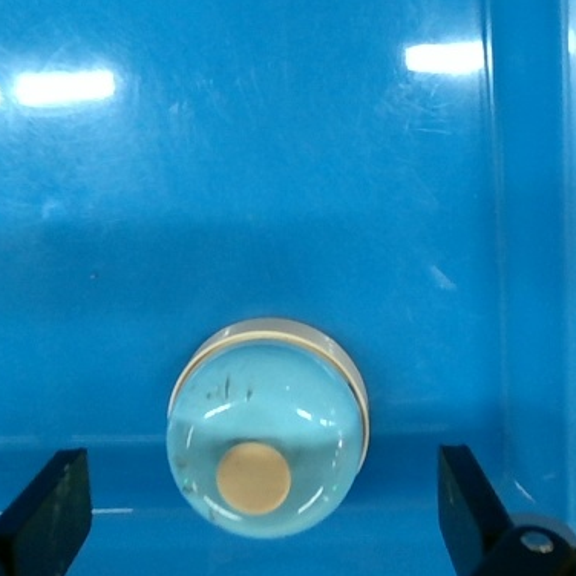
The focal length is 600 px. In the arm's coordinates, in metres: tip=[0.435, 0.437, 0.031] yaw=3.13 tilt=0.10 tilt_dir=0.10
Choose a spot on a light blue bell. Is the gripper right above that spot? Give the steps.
Light blue bell: pixel (268, 446)
Where the gripper would land: (263, 457)
Error right in the picture ≈ 0.002 m
Error up in the picture ≈ 0.005 m
Picture right, in the arm's axes = (cos(yaw), sin(yaw)) = (cos(3.13), sin(3.13)) = (-1.000, 0.012)
Picture up, in the arm's axes = (-sin(yaw), cos(yaw)) = (-0.012, -1.000)
Move = error right × picture right + error up × picture up = 0.002 × (-1.000, 0.012) + 0.005 × (-0.012, -1.000) = (-0.002, -0.005) m
Target = tip + move = (0.435, 0.437) + (-0.002, -0.005) = (0.433, 0.432) m
Distance to move = √((-0.002)² + (-0.005)²) = 0.005 m
Lined up (within 0.02 m)? 0.005 < 0.02, so yes
